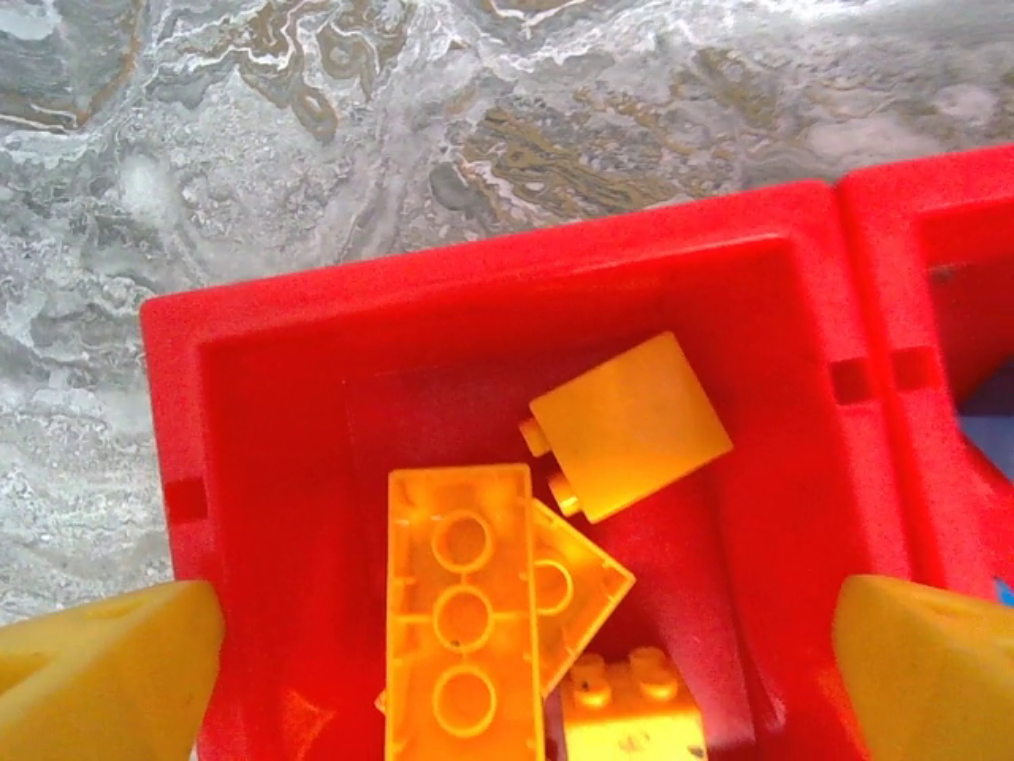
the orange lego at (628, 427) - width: 4 centimetres
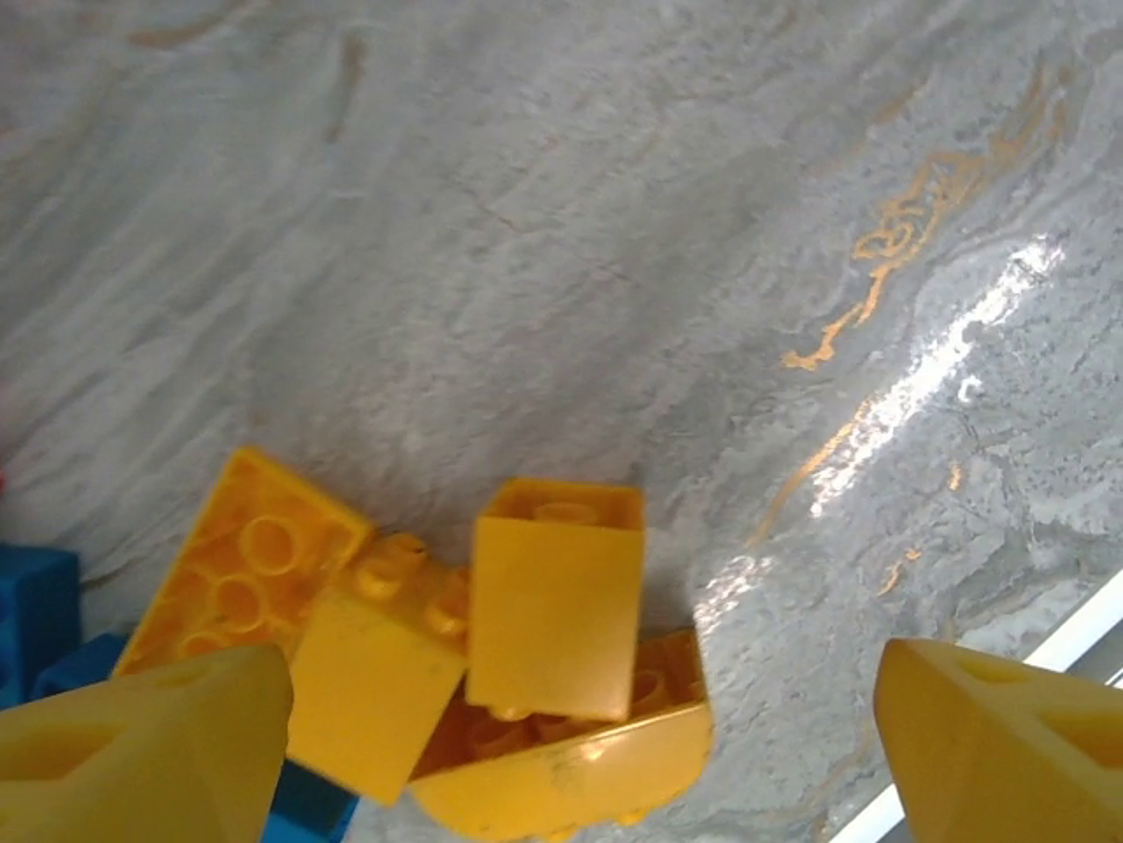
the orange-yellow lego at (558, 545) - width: 3 centimetres
